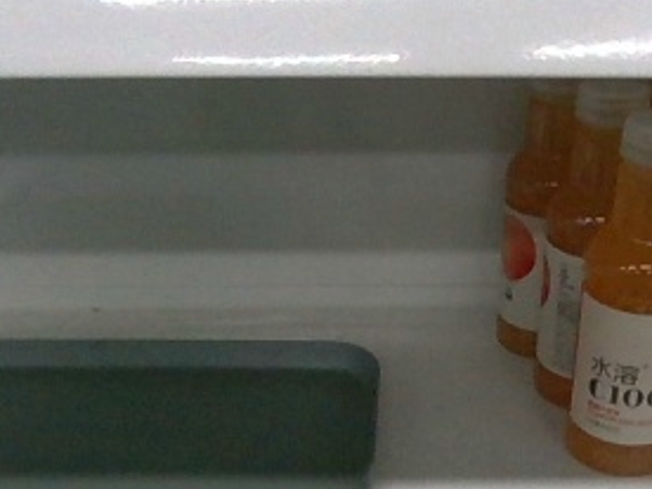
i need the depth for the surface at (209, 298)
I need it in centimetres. 67.6 cm
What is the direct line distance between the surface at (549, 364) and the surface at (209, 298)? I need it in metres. 0.246 m
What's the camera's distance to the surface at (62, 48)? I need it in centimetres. 26.7 cm
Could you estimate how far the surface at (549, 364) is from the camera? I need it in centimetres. 56.8 cm
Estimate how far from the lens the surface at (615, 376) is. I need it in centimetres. 48.7 cm
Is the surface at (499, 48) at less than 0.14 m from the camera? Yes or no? No
